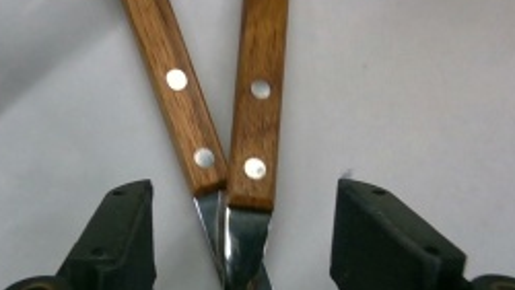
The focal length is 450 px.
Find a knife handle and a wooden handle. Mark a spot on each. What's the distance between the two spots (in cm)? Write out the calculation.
Knife handle: at (260, 44), depth ≈ 14.0 cm
Wooden handle: at (174, 75), depth ≈ 13.9 cm
Gap across the image ≈ 2.9 cm
Depth gap = 14.0 - 13.9 = 0.1 cm
Distance = √(gap across the image² + depth gap²) = √(2.9² + 0.1²) = 2.9 cm
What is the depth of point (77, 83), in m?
0.148
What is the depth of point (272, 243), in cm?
13.6
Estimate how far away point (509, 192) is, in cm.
14.7
